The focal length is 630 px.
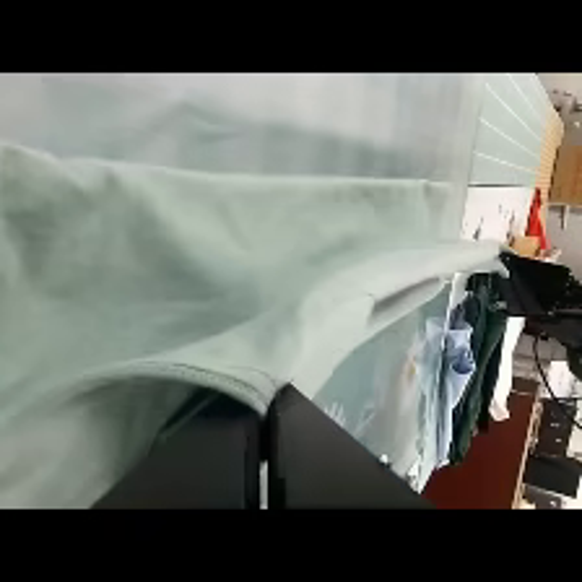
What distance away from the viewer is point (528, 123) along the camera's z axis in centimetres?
129.2

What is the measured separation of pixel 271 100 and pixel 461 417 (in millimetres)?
886

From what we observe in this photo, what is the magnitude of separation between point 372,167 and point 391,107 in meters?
0.06

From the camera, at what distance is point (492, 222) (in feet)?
3.69

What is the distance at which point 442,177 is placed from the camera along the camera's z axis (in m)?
0.74

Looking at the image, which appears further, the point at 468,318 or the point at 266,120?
the point at 468,318

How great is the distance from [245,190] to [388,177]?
0.844ft

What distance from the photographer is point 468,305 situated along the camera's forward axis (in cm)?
103.1

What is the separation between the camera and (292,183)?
1.290ft

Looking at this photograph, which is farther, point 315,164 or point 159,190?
point 315,164

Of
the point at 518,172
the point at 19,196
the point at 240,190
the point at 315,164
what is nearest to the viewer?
the point at 19,196

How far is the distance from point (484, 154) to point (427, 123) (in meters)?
0.34

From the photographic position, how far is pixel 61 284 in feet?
0.78

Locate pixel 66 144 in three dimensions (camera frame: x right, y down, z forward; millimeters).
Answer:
(-75, -58, 229)

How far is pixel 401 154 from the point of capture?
590 mm

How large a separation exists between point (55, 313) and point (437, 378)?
83.3 centimetres

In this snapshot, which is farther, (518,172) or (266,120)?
(518,172)

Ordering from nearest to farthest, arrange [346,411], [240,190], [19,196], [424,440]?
1. [19,196]
2. [240,190]
3. [346,411]
4. [424,440]

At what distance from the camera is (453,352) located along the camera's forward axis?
3.270 feet

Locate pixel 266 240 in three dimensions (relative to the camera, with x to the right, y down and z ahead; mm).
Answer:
(-3, -36, 369)

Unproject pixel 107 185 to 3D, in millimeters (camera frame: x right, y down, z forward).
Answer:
(-65, -46, 247)

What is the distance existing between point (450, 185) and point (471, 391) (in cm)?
46.3

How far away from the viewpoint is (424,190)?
0.66m
